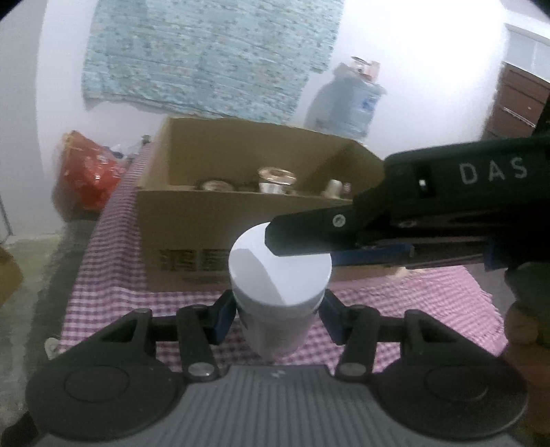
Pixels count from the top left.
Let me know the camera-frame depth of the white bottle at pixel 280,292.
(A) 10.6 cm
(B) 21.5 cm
(A)
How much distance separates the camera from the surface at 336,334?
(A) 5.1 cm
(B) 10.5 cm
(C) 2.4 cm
(B)
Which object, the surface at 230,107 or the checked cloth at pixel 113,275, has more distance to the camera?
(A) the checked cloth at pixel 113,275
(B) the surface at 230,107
(B)
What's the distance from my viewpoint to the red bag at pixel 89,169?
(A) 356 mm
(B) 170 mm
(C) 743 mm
(C)
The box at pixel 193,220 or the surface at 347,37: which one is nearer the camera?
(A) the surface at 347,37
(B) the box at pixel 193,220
(B)
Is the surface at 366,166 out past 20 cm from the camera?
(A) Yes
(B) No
(A)
